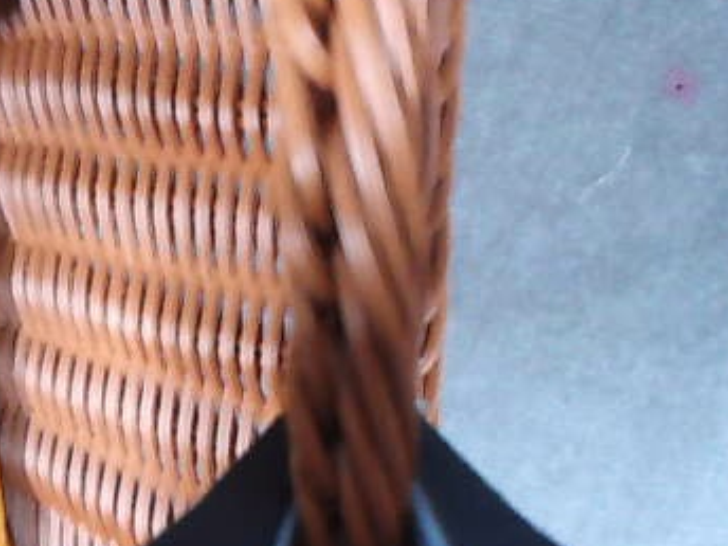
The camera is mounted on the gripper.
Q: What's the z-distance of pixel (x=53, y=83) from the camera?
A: about 18.5 centimetres
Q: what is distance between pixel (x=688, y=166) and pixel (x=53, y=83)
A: about 20.8 centimetres
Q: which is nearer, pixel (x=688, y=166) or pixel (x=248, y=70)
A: pixel (x=248, y=70)
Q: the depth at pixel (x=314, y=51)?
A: about 9.5 centimetres
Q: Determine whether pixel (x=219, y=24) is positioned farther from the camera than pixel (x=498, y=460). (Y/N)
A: N
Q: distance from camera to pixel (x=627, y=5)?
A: about 30.8 centimetres
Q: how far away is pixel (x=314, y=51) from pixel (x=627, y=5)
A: about 24.0 centimetres
